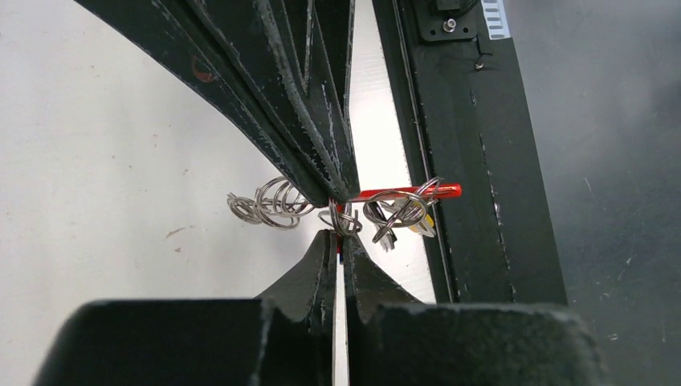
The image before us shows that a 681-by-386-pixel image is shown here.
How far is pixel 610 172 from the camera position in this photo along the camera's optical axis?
0.414 metres

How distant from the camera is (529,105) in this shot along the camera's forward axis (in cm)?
40.0

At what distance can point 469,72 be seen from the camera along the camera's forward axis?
38.8 cm

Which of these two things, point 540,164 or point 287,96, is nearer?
point 287,96

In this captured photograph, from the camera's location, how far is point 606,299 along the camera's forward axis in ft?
1.306

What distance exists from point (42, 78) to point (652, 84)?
2.211 ft

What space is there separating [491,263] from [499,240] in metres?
0.027

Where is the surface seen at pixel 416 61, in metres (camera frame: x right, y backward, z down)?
(0.077, -0.378, -0.146)

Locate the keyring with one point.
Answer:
(409,191)

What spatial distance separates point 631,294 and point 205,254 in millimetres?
478

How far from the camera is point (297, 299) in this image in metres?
0.077

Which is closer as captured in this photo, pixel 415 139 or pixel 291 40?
pixel 291 40

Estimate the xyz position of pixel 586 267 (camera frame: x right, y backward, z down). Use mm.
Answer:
(277, -396, 82)

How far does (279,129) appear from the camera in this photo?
93 mm

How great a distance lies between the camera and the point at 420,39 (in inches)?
14.86

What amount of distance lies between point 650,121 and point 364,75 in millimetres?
371

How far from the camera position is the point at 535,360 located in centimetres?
3.0

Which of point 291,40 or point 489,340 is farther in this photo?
point 291,40
